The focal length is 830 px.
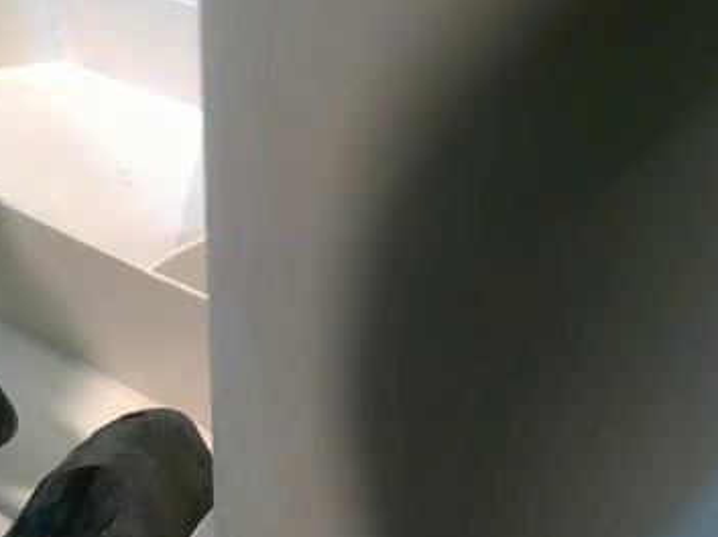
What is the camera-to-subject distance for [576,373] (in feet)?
0.193

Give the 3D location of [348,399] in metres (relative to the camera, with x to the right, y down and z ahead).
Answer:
(-0.001, 0.010, 0.061)

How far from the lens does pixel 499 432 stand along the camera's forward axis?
0.060 meters

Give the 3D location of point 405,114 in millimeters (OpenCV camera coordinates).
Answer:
(3, -10, 53)

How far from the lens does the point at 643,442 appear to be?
0.062 meters

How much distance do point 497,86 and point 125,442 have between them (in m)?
0.050

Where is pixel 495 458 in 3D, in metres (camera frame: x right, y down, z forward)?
(0.010, 0.014, 0.061)

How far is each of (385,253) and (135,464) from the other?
3.3 cm

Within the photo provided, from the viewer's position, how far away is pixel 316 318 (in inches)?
2.38

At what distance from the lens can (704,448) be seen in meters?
0.065

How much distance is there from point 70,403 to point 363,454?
0.412 feet

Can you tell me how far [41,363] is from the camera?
0.596ft

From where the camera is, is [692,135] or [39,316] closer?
[692,135]

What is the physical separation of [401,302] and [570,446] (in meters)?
0.017

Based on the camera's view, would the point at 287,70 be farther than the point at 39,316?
No

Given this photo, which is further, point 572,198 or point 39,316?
point 39,316

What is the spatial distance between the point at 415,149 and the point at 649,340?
0.070ft

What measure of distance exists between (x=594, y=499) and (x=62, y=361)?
0.147 metres

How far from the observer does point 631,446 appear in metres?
0.062

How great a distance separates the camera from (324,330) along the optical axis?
0.060 metres

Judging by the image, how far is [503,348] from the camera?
0.190ft
